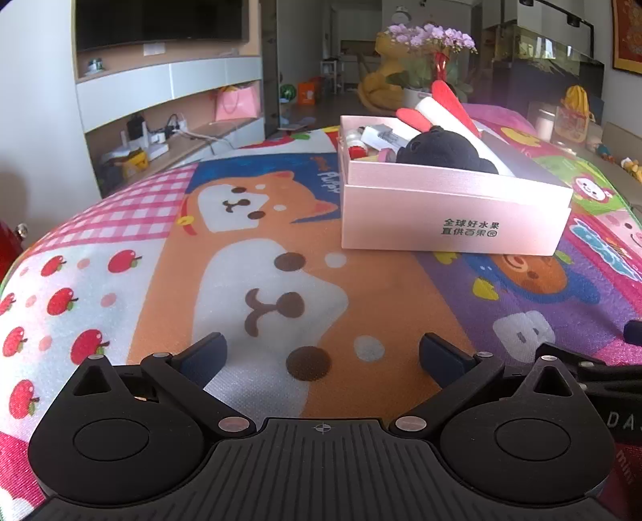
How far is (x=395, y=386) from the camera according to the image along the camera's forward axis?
0.136m

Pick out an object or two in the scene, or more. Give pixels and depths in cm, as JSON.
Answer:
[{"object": "black plush toy", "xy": [441, 152], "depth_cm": 19.8}, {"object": "pink cardboard box", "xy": [453, 224], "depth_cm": 20.6}]

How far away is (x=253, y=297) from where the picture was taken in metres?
0.187

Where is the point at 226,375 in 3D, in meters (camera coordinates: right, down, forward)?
(-0.049, 0.057, 0.140)

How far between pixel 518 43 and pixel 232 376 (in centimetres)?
292.0

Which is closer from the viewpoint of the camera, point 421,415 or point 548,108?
point 421,415

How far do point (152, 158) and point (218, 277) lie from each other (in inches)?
58.29

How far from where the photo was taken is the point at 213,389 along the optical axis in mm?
134

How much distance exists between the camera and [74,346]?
0.468ft

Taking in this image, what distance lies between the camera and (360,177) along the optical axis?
0.191 meters

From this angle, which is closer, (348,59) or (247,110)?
(247,110)

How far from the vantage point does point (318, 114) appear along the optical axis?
10.444 ft

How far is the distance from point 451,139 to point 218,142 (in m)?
1.731

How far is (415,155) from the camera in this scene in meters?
0.203

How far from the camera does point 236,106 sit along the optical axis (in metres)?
1.963

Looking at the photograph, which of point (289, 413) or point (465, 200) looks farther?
point (465, 200)

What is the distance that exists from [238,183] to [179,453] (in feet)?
1.049

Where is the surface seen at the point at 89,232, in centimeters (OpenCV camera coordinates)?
(-24.1, -3.3, 24.1)
